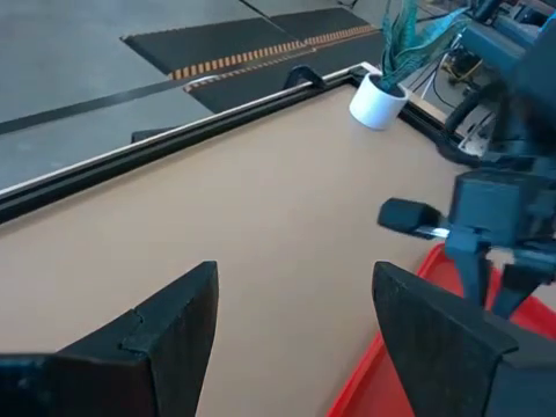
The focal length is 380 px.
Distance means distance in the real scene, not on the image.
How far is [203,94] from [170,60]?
0.397 meters

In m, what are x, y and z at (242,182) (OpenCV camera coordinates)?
(-0.052, -0.038, 0.546)

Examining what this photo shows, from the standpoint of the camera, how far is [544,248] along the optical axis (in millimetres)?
254

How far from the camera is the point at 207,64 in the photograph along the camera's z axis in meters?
2.609

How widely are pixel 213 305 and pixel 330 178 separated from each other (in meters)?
0.538

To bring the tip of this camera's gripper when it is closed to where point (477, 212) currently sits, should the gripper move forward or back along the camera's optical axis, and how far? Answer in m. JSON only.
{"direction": "forward", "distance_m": 0.162}

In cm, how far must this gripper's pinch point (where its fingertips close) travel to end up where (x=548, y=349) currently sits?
6.2

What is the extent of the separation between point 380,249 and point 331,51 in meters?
3.240

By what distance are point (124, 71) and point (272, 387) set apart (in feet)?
7.591

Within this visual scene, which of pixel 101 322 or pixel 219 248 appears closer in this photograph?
pixel 101 322

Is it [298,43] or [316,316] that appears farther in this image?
[298,43]

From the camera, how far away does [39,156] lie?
159.7 cm

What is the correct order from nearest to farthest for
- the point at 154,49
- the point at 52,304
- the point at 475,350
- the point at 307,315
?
the point at 475,350 < the point at 52,304 < the point at 307,315 < the point at 154,49

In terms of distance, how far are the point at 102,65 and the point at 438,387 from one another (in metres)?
2.548

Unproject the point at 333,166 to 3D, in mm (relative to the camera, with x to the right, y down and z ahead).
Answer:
(93, -72, 646)

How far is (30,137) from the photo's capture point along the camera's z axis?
5.425ft

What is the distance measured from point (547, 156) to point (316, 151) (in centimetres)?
41.9

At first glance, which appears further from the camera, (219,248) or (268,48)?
(268,48)

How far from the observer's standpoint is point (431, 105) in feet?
3.072

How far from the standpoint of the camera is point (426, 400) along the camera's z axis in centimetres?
7.9

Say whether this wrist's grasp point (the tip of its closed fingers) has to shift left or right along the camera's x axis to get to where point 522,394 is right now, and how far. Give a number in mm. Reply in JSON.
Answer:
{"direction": "right", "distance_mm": 29}

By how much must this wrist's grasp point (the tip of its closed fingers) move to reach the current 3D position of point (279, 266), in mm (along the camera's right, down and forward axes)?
(-4, 53, 358)

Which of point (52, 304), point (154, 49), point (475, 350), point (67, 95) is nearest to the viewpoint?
point (475, 350)

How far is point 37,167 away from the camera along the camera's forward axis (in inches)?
61.20

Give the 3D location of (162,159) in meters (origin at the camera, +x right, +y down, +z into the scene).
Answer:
(-0.163, -0.069, 0.523)

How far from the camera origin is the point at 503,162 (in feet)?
0.926

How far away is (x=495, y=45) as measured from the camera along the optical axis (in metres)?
1.126
